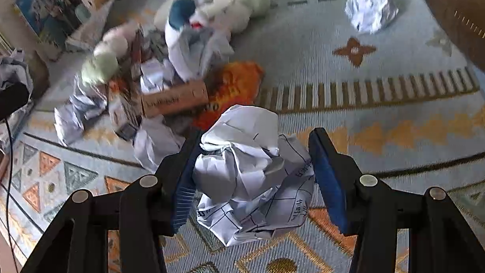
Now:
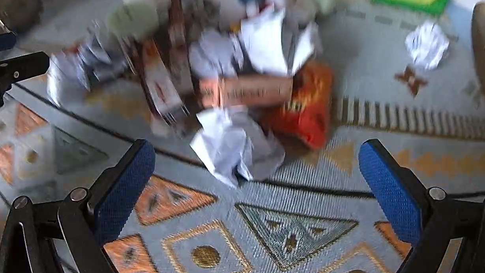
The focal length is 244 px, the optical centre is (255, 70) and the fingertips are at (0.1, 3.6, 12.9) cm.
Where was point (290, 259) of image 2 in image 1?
[218, 243]
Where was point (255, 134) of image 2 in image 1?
[162, 134]
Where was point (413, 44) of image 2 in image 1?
[352, 13]
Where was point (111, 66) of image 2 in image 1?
[97, 107]
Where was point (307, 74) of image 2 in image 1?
[226, 75]
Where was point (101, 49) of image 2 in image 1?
[83, 95]
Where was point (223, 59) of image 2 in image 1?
[158, 80]
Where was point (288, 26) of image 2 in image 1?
[198, 39]
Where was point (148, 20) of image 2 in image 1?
[108, 65]
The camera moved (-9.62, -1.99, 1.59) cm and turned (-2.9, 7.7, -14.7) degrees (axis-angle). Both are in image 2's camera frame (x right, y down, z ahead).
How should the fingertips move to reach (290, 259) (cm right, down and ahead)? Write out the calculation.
Same point in image 1: (218, 243)
Lens distortion: too large to triangulate
Depth by eye ≈ 12.1 cm
Right of the camera ≈ 2.2 cm
Down from the camera ≈ 12.2 cm
Offset = (right, down, depth) − fingertips = (2.2, 12.2, 12.1) − (0.1, 3.6, 12.9) = (2.1, 8.6, -0.8) cm
Would the fingertips close on that exact spot? no
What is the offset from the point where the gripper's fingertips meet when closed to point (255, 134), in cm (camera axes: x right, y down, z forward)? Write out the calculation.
Same point in image 1: (162, 134)
Lens distortion: small
Corrected for the turn = (162, 134) rotated by (2.9, -7.7, 14.7) degrees = (111, 94)
Parallax in x = 111 − 255 = -144 px
Pixels from centre = 111 − 255 = -144 px
Depth = (focal length × move right − pixels from centre × move ahead) ÷ parallax = (244 × (-9.62) − (-144) × 1.59) ÷ (-144) = (-2347.28 − (-228.96)) ÷ (-144) = -2118.32 ÷ (-144) = 14.7 cm
Right of the camera = (x − centre x) × depth ÷ focal length = (255 − 255) × 14.7 ÷ 244 = 0.0 cm
Down from the camera = (y − centre y) × depth ÷ focal length = (134 − 70) × 14.7 ÷ 244 = 3.9 cm
Offset = (right, down, depth) − fingertips = (0.0, 3.9, 14.7) − (0.1, 3.6, 12.9) = (-0.1, 0.3, 1.8) cm
Would the fingertips close on that exact spot? no
